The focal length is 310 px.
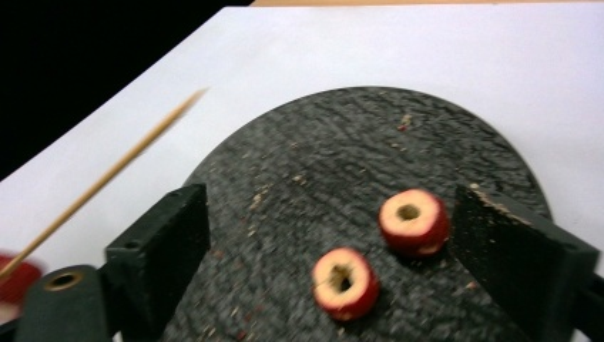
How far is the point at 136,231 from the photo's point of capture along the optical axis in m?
0.07

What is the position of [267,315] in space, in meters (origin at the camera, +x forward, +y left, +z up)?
(0.156, 0.017, -0.073)

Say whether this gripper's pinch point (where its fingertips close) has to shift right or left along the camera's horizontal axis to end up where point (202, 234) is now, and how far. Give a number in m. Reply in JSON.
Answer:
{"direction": "left", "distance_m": 0.038}

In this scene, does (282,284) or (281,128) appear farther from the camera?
(281,128)

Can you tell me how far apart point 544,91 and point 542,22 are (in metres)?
0.08

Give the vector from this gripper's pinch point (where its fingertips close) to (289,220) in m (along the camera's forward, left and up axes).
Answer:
(0.076, 0.016, -0.023)

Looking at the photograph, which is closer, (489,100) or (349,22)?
(489,100)

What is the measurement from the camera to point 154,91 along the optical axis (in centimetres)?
40.3

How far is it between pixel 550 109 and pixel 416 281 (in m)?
0.14

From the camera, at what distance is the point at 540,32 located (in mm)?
223

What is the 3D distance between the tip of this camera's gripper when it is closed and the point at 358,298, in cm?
5.2

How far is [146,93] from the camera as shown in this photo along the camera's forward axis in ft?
1.34

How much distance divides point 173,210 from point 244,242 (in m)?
0.12

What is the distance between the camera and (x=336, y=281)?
5.56 inches

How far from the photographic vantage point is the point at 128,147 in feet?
1.10

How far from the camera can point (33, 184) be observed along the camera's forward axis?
361 millimetres

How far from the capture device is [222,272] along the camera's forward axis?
0.18 meters

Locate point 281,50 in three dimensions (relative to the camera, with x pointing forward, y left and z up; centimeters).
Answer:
(35.0, 2.3, 13.6)

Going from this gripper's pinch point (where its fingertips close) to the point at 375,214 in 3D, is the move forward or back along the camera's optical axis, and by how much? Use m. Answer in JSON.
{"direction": "forward", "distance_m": 0.057}

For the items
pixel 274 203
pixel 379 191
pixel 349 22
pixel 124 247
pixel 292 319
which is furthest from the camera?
pixel 349 22

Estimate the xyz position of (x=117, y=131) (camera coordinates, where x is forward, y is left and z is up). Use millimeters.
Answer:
(369, 220, 47)

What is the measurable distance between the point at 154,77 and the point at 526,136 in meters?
0.44

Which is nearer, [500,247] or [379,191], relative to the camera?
[500,247]

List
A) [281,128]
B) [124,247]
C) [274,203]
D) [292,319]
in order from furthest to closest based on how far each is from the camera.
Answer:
[281,128] > [274,203] > [292,319] > [124,247]

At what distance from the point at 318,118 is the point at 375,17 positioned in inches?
6.57

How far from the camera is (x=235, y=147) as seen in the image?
0.760ft

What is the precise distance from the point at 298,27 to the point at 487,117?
25.4cm
